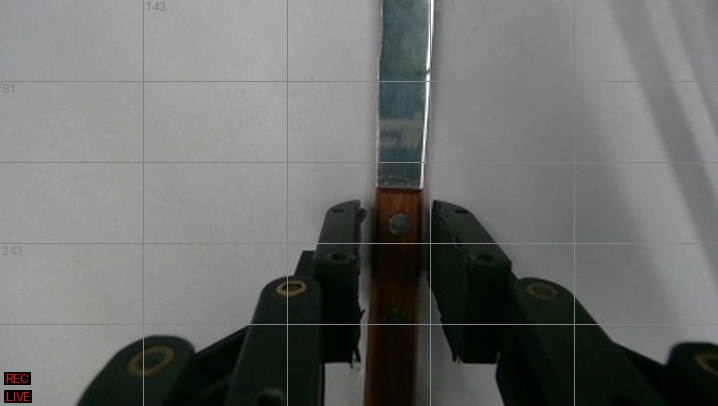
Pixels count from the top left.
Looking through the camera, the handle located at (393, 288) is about 0.093 meters away.
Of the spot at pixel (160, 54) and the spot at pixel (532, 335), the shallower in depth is the spot at pixel (532, 335).
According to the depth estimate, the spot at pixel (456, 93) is 0.106 meters from the camera.
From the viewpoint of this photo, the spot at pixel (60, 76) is 0.104 meters away.
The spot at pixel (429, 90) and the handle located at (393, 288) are 0.055 meters apart.
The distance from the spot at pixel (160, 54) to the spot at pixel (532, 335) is 0.114 meters.
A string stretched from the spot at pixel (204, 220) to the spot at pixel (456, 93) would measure 0.083 meters.
